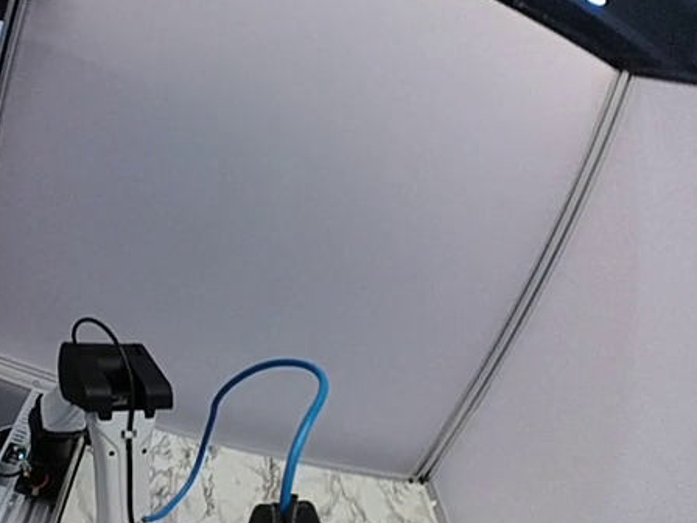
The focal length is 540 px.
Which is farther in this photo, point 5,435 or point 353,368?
point 353,368

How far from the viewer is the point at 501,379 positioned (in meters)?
1.053

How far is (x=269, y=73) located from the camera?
80.3cm

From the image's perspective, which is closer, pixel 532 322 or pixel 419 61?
pixel 419 61

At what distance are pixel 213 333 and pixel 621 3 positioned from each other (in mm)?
4061

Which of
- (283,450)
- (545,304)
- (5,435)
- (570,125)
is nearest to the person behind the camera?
(5,435)

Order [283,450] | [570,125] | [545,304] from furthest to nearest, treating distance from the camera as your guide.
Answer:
[283,450] > [545,304] > [570,125]

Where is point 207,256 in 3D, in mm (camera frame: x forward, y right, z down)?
(898, -241, -9)

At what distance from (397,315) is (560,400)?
345 millimetres

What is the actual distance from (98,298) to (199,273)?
19.4 cm

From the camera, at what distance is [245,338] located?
97.1 centimetres

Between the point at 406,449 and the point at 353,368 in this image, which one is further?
the point at 406,449

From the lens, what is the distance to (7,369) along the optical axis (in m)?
0.871

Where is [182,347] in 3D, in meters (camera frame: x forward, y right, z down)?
(0.955, -0.305, 0.162)

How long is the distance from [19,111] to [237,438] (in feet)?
2.484

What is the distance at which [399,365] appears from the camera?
1.059m

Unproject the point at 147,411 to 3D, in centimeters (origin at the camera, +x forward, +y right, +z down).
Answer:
(47.3, -18.9, 14.5)

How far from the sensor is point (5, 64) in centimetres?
69.3

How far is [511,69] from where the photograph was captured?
876 millimetres

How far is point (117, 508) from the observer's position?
43.9 cm

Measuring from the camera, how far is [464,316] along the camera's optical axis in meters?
1.048

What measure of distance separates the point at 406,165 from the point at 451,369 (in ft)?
1.452

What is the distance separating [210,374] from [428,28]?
29.00 inches
